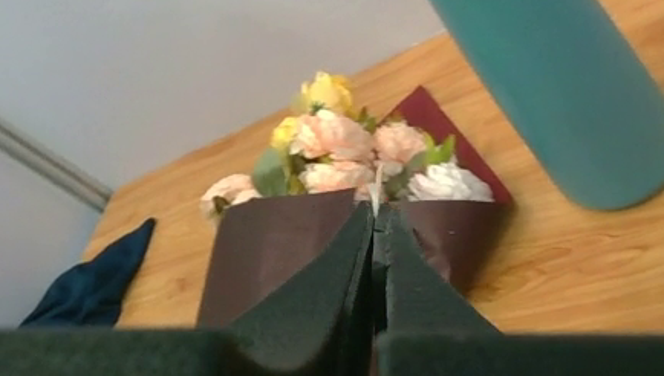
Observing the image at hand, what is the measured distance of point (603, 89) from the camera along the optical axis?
1.206 ft

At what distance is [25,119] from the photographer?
0.991 m

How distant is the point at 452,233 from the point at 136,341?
44.6 cm

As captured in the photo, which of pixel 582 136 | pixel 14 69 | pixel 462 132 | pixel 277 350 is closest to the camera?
pixel 277 350

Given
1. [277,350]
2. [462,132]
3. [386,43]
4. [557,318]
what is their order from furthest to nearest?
1. [386,43]
2. [462,132]
3. [557,318]
4. [277,350]

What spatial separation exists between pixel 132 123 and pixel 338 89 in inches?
18.21

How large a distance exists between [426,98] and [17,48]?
544mm

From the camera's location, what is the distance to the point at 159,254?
860 mm

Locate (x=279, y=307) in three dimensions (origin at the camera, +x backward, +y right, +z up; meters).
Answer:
(-0.090, -0.007, -0.016)

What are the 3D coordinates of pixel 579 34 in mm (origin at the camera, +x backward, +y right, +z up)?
(-347, 137, 85)

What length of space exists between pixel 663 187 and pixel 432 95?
0.931 feet

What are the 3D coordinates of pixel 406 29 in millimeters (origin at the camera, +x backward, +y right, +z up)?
(-731, 85, 180)

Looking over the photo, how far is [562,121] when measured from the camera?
0.385 meters

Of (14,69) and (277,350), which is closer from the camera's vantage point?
(277,350)

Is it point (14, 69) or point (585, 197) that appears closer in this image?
point (585, 197)

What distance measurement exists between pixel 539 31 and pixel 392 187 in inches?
8.96

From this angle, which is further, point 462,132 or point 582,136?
point 462,132

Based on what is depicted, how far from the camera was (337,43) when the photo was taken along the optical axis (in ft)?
2.519

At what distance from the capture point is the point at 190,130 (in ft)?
3.100

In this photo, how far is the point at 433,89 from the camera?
66.9 cm

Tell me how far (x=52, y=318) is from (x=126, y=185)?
0.843ft

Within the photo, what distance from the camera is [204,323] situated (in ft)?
1.959

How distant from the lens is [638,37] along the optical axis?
51.7 cm
